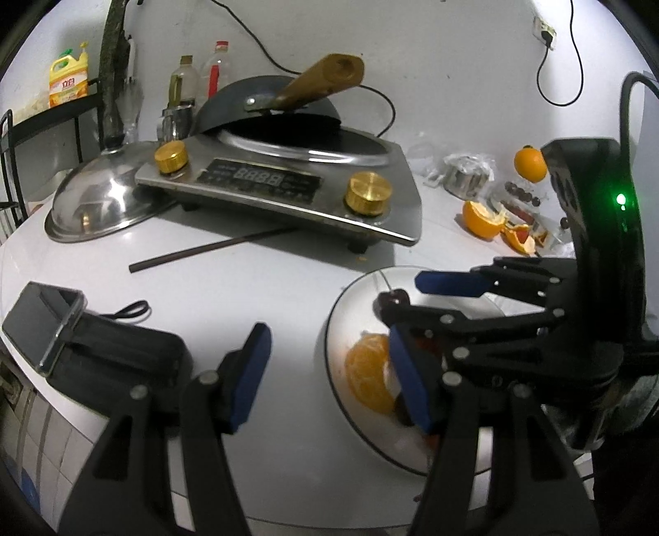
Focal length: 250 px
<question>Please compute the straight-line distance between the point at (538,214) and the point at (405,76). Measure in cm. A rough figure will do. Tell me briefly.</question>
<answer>Taking depth into account, the point at (538,214) and the point at (405,76) are 47 centimeters apart.</answer>
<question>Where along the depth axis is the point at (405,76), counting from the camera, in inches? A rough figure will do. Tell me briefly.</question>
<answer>From where the picture was taken, the point at (405,76) is about 19 inches away.</answer>
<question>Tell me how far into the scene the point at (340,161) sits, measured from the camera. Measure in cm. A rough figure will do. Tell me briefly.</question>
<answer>The point at (340,161) has a depth from the camera of 28 centimeters.</answer>
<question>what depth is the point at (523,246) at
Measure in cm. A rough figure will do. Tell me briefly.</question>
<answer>The point at (523,246) has a depth from the camera of 41 centimeters.</answer>
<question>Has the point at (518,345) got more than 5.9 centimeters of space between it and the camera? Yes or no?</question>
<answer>Yes</answer>
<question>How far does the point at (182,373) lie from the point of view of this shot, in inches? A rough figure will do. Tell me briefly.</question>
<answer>Measured from the camera, the point at (182,373) is 5 inches away.</answer>
